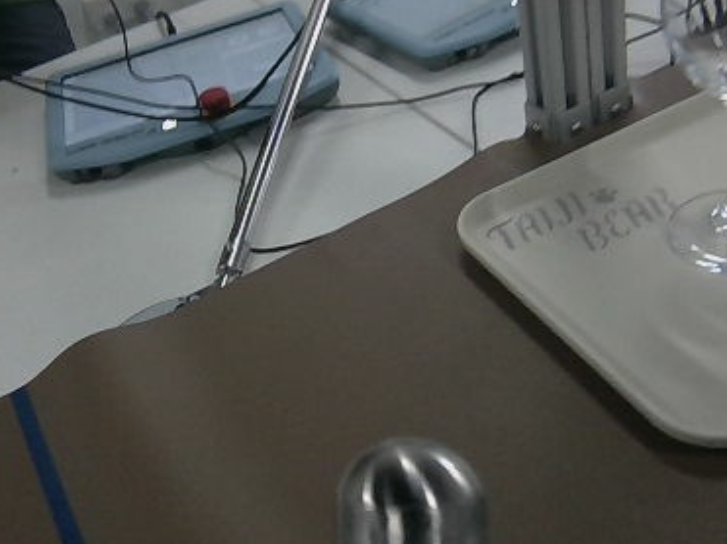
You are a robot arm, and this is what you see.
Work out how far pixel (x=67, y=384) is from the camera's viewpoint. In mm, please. 550
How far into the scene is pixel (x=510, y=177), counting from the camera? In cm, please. 62.5
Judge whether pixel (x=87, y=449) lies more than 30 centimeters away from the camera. yes
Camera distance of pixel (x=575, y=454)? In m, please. 0.438
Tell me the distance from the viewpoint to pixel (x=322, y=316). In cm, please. 55.7
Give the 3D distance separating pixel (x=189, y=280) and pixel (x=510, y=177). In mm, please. 274
